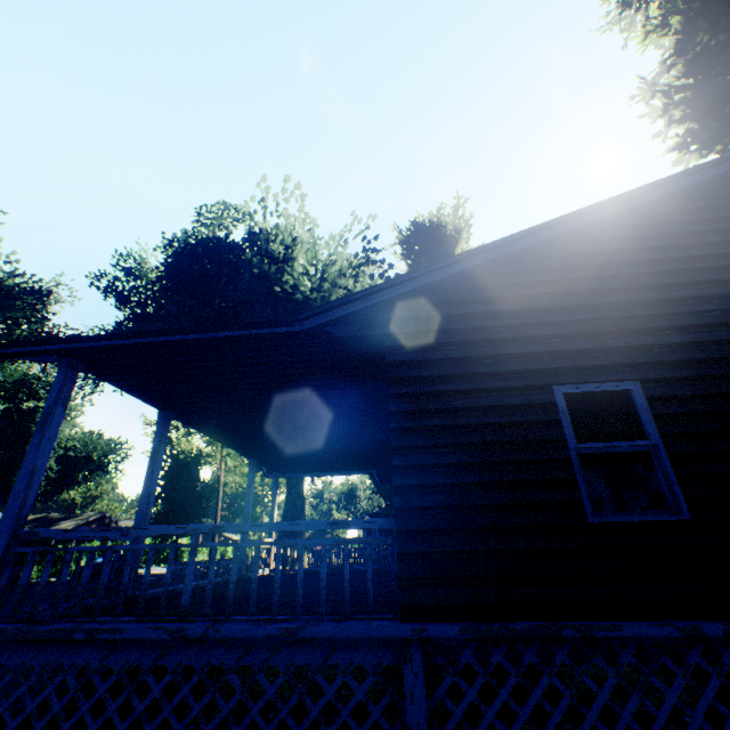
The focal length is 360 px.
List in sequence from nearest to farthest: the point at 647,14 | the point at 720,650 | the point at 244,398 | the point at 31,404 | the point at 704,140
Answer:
the point at 720,650
the point at 244,398
the point at 704,140
the point at 647,14
the point at 31,404

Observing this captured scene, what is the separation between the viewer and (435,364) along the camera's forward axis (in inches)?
195

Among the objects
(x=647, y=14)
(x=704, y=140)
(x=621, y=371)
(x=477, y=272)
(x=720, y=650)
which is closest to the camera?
(x=720, y=650)

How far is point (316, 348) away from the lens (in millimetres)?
5539

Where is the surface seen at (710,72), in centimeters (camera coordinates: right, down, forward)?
(1007, -854, 1065)

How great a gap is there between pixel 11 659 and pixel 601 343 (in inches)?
312

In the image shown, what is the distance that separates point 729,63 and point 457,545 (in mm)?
14846

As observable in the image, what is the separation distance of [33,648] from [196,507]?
2029 cm

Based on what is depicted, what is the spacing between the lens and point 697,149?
1092 centimetres

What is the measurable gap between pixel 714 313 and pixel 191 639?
296 inches

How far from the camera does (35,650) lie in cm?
404

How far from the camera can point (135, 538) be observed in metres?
6.73

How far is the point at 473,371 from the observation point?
485 centimetres

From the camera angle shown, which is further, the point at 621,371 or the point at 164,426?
the point at 164,426

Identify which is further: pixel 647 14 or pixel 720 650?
pixel 647 14

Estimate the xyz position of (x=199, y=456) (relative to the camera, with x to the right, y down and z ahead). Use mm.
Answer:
(-10266, 5680, 22578)

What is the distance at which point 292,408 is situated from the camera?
7.95m

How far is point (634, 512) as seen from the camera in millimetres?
3977

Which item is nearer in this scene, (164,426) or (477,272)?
(477,272)

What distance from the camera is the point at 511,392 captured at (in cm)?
467

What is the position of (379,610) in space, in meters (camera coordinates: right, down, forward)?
(0.19, 3.33, 4.94)

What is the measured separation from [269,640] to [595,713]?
3.17m

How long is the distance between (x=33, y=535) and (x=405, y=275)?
5.76 meters
